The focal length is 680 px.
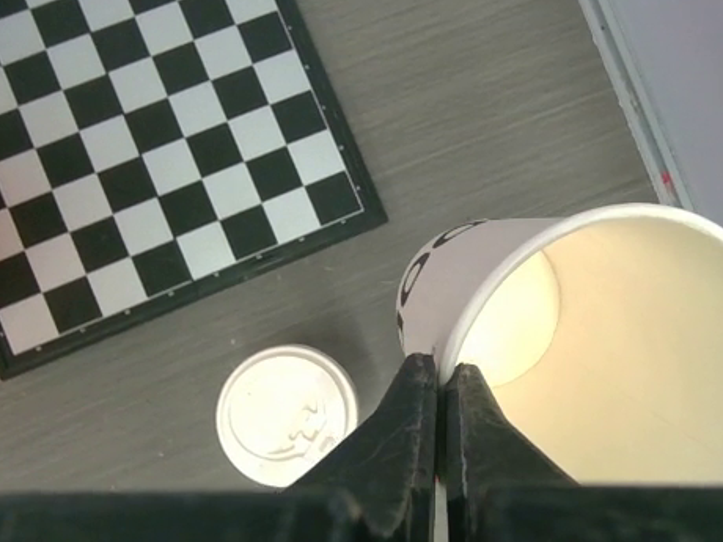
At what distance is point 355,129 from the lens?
573 millimetres

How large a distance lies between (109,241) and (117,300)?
4.7 cm

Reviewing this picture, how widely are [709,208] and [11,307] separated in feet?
1.863

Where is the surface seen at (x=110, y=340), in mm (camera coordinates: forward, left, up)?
(569, 195, -55)

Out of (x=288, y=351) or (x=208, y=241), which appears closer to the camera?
(x=288, y=351)

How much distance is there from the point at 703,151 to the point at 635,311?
411 mm

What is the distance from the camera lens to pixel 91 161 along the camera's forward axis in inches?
22.23

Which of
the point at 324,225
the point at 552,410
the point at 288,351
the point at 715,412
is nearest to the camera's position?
the point at 715,412

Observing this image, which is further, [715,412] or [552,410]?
[552,410]

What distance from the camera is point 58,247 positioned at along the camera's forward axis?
0.559m

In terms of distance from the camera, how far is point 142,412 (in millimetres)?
561

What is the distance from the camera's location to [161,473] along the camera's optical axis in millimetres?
555

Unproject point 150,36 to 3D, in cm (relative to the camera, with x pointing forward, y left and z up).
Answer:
(57.3, 16.5, 18.6)

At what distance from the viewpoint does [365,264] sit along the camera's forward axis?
0.563 meters

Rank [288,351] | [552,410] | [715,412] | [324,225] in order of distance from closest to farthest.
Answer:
[715,412] < [552,410] < [288,351] < [324,225]

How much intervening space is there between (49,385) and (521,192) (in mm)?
408

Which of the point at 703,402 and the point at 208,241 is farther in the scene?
the point at 208,241

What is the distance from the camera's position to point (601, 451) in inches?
7.36

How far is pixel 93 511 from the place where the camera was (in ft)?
0.117

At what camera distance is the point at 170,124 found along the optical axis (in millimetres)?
564

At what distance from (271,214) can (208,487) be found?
22.1 centimetres

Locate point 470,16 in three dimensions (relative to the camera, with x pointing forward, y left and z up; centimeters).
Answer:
(57.9, -9.5, 21.8)

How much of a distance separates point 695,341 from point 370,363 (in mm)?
397
